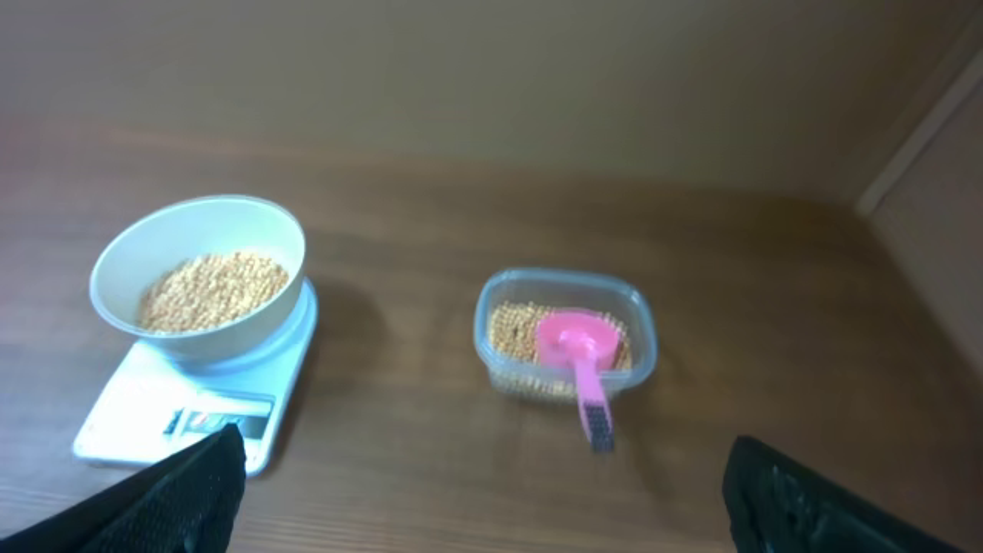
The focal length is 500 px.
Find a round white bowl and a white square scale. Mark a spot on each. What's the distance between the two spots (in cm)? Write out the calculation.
Round white bowl: at (212, 223), depth ≈ 48.6 cm
White square scale: at (165, 404), depth ≈ 41.7 cm
Gap in the image plane ≈ 16.0 cm
Depth gap = 48.6 - 41.7 = 6.9 cm
Distance = √(gap in the image plane² + depth gap²) = √(16.0² + 6.9²) = 17.4 cm
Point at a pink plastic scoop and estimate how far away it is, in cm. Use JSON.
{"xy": [578, 338], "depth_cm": 47.4}
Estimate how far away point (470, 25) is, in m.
0.605
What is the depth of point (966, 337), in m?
0.574
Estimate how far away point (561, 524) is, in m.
0.398
